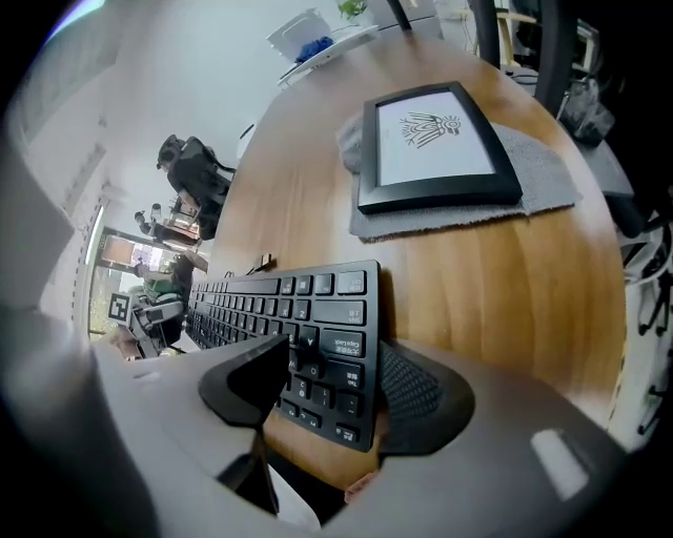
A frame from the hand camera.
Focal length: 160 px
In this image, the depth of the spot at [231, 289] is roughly 13.9 centimeters.
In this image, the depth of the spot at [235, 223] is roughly 25.8 centimeters.
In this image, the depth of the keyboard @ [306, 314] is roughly 10.5 centimeters.
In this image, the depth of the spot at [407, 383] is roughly 6.2 centimeters.
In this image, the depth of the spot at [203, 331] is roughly 15.2 centimeters.
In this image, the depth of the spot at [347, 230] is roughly 12.9 centimeters.
